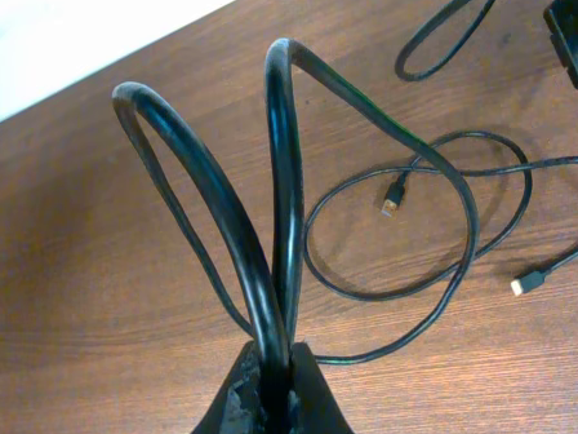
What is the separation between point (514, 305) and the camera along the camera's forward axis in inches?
14.00

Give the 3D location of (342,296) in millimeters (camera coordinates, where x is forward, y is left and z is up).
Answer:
(417, -53, -79)

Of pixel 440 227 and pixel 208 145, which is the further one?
pixel 208 145

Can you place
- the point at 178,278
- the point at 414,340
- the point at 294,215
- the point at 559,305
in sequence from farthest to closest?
the point at 178,278 → the point at 414,340 → the point at 559,305 → the point at 294,215

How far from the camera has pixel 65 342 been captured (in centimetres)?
55.8

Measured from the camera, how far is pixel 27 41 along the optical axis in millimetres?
572

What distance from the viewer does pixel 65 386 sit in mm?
543

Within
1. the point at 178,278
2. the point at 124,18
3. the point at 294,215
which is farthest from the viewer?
the point at 124,18

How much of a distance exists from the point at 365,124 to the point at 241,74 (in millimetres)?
182

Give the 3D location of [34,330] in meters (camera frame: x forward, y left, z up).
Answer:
(0.588, 0.362, -0.161)

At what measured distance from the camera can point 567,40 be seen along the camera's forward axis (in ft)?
0.94

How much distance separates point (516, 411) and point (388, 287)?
0.14 meters

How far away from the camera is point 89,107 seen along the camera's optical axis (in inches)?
24.96

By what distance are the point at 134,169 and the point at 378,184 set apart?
335mm

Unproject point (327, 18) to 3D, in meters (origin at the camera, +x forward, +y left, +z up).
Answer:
(0.490, -0.045, 0.232)

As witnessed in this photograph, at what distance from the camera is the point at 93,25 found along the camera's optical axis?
0.56 metres

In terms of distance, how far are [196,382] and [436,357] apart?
0.850 ft

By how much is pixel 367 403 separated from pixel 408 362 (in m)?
0.06

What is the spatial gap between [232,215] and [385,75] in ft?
1.35

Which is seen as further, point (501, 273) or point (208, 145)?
point (208, 145)

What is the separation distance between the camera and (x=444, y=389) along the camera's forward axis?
1.195ft

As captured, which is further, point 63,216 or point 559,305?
point 63,216

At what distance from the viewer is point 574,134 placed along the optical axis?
1.188 ft
